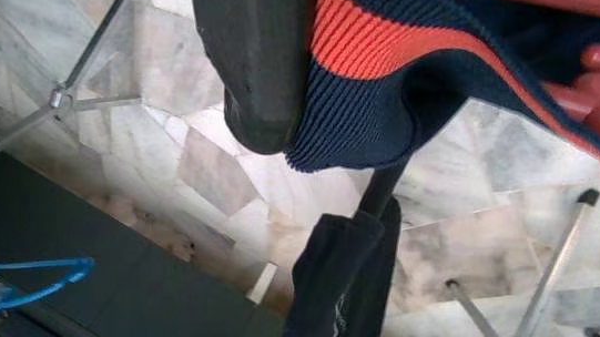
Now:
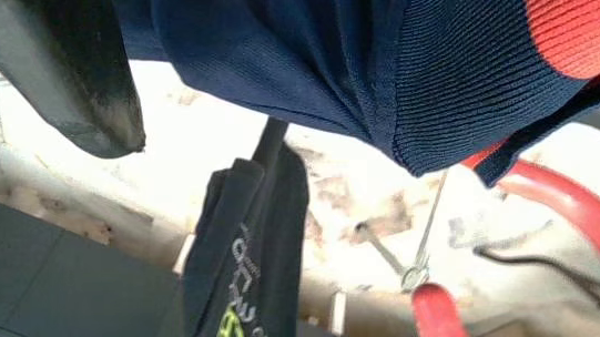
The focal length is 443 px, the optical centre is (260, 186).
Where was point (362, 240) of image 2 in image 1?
[451, 297]
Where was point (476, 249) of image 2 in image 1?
[587, 331]
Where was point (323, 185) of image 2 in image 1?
[414, 234]
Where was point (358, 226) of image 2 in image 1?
[449, 282]
